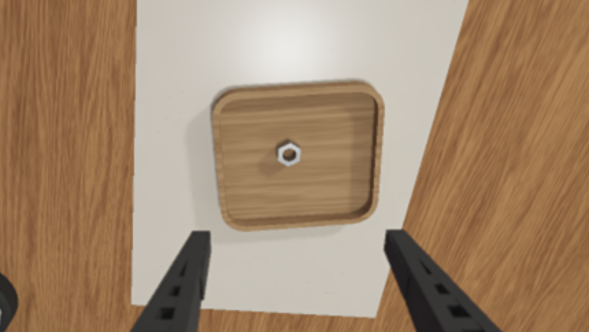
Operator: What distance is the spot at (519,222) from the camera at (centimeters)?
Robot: 48.1 cm.
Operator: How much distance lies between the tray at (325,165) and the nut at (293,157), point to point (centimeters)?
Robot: 3.3 cm.
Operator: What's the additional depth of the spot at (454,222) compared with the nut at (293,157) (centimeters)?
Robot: 6.4 cm.
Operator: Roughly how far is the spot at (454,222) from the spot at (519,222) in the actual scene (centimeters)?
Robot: 7.0 cm.
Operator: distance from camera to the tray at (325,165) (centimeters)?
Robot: 42.0 cm.
